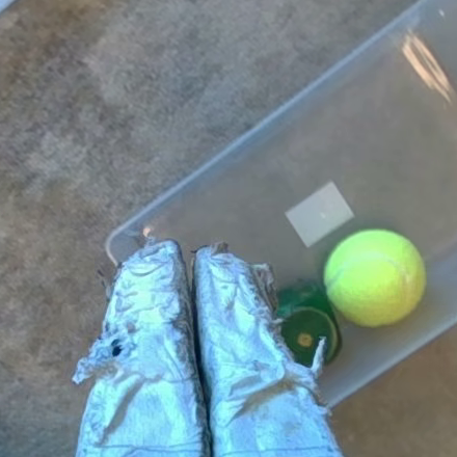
**What width must the gripper clear to close on the tennis ball (mm)? A rough figure will do. Digits only.**
64

**I want to know how far the tennis ball is from the camera. Use mm. A rough figure will do. Digits only.**
435

